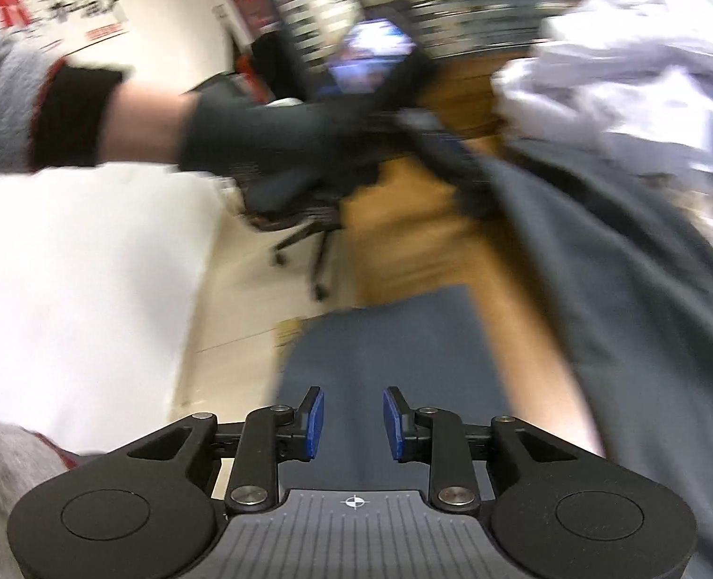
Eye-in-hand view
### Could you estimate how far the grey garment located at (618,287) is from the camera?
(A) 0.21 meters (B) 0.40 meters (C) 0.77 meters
A

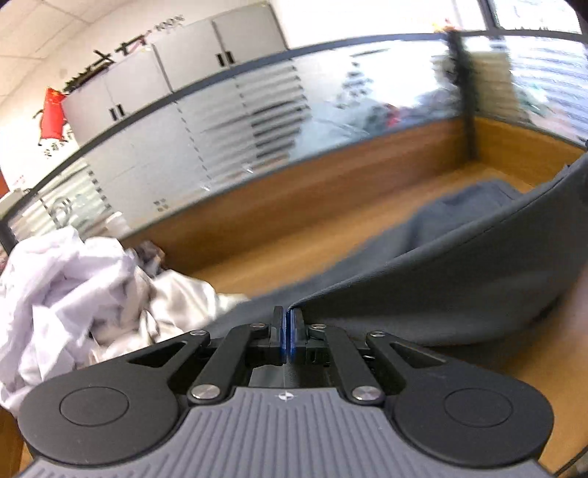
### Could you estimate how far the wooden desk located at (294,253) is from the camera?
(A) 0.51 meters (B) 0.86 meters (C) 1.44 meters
A

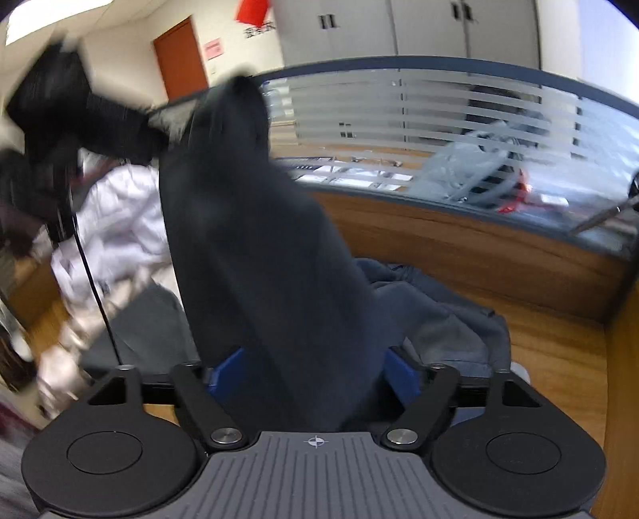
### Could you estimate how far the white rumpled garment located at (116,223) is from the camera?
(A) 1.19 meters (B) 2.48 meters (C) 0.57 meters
C

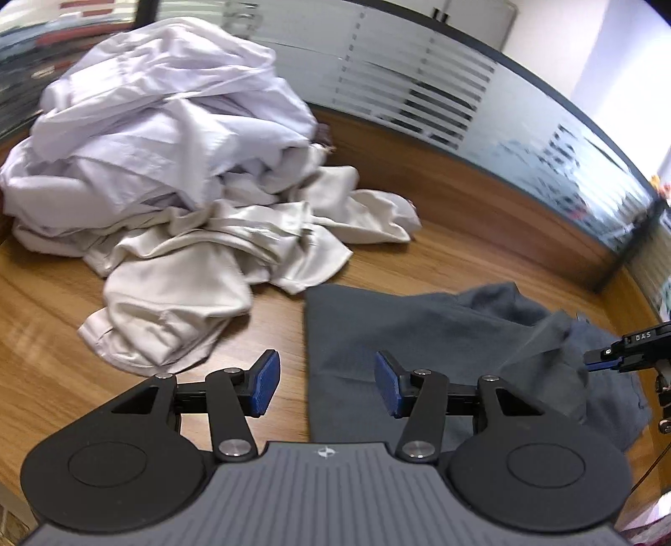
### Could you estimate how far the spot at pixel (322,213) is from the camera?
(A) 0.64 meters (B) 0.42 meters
B

